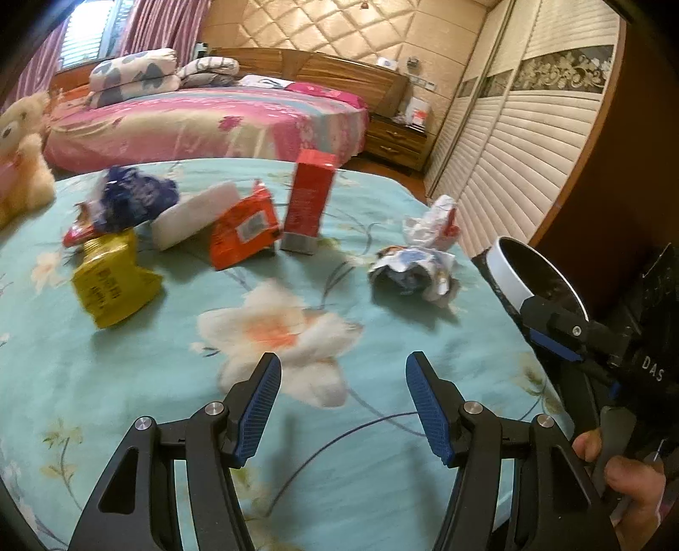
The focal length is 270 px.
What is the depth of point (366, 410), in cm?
16.1
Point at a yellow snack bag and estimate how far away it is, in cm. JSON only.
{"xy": [114, 261], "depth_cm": 12.8}
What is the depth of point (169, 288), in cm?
18.1
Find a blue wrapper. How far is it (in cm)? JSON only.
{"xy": [133, 198], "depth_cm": 15.4}
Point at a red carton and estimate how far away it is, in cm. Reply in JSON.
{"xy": [317, 167], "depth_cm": 19.7}
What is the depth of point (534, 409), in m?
0.189
